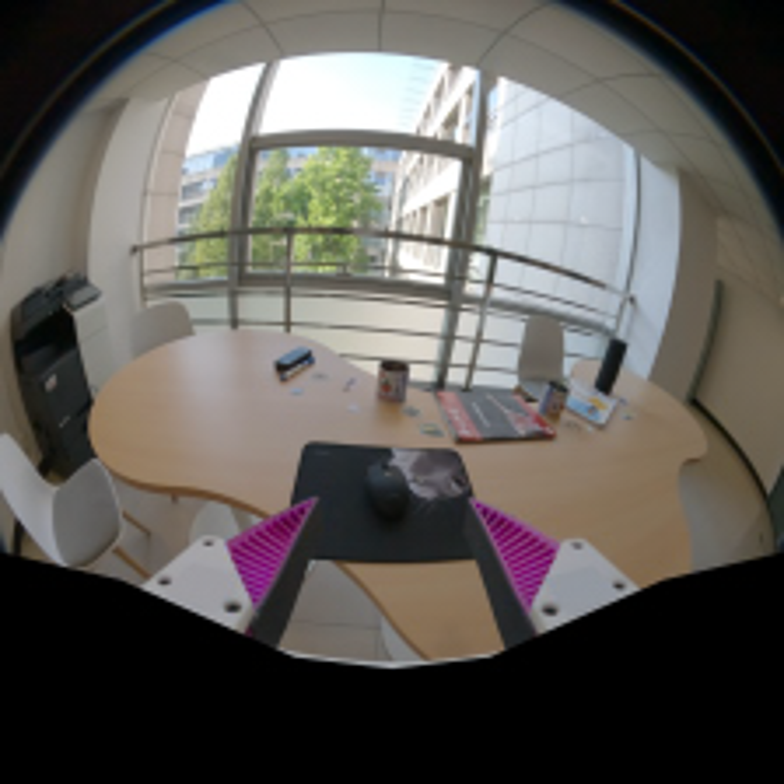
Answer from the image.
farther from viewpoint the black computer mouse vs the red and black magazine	red and black magazine
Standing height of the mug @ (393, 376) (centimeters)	8.2
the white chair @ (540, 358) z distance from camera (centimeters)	168.6
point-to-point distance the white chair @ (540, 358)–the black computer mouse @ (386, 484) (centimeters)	156.7
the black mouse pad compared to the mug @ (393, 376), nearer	black mouse pad
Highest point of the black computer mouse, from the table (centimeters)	4.0
